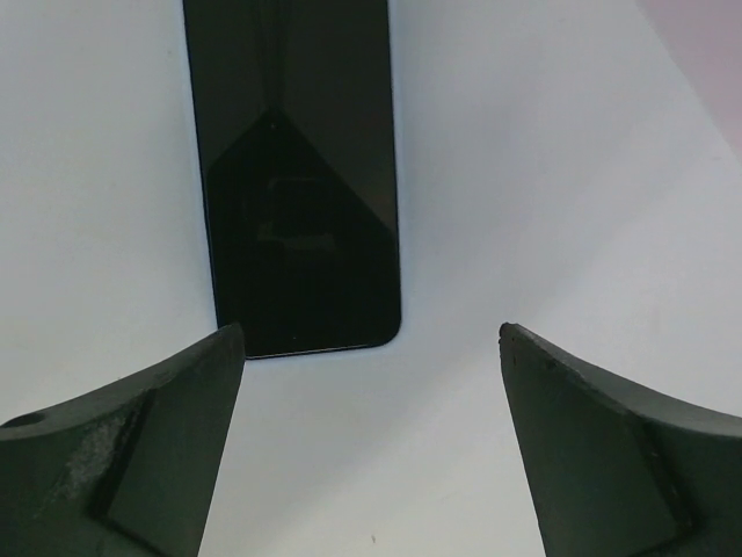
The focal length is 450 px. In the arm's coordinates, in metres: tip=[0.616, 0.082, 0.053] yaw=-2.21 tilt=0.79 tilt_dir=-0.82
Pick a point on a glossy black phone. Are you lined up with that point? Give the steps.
Glossy black phone: pixel (296, 174)
Going straight down, the gripper lands at: (357, 318)
Error right in the picture ~ -0.023 m
Error up in the picture ~ 0.055 m
Picture right, in the arm's axes = (cos(yaw), sin(yaw)) = (cos(-2.21), sin(-2.21)) = (-0.597, -0.803)
Picture up, in the arm's axes = (-sin(yaw), cos(yaw)) = (0.803, -0.597)
Move = error right * picture right + error up * picture up = -0.023 * (-0.597, -0.803) + 0.055 * (0.803, -0.597) = (0.058, -0.014) m
Goal = tip + move = (0.616, 0.082) + (0.058, -0.014) = (0.674, 0.068) m
Length of the move = sqrt(0.058**2 + (-0.014)**2) = 0.060 m
Lined up (within 0.02 m)? 0.060 >= 0.02, so no
